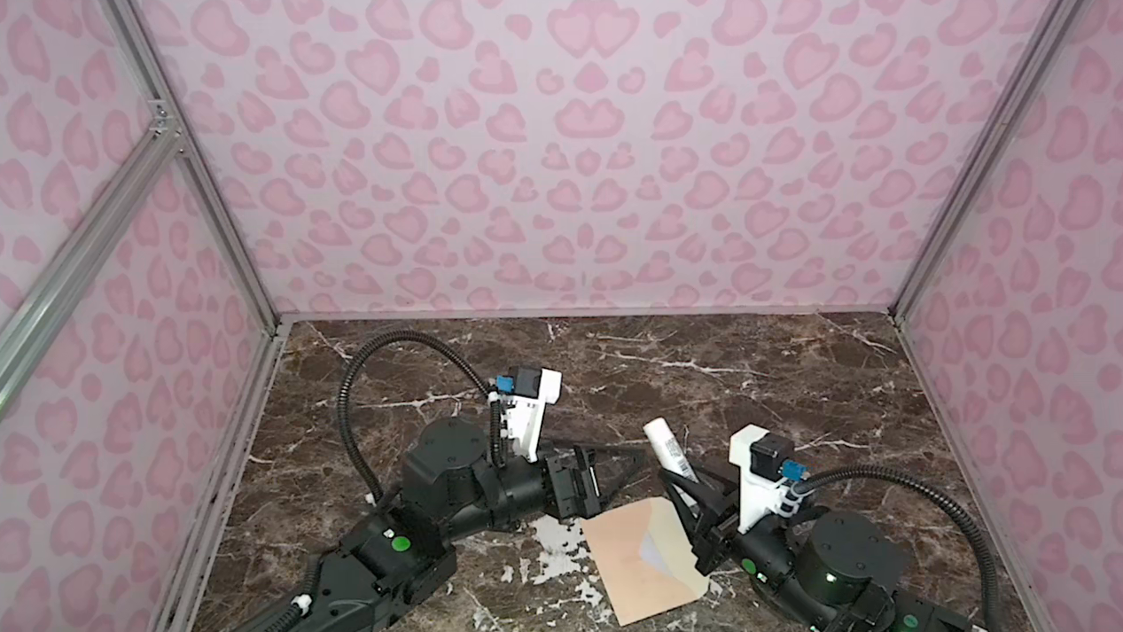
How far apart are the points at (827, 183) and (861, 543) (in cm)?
73.4
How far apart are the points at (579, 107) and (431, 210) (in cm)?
29.6
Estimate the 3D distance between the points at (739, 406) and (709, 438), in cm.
8.6
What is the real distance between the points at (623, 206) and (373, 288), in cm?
48.1
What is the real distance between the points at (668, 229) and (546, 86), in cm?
32.2
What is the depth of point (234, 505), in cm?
99.1
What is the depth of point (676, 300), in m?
1.257
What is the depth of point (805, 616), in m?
0.571
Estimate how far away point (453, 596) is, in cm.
89.9
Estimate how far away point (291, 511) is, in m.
0.980
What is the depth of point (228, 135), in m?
0.990
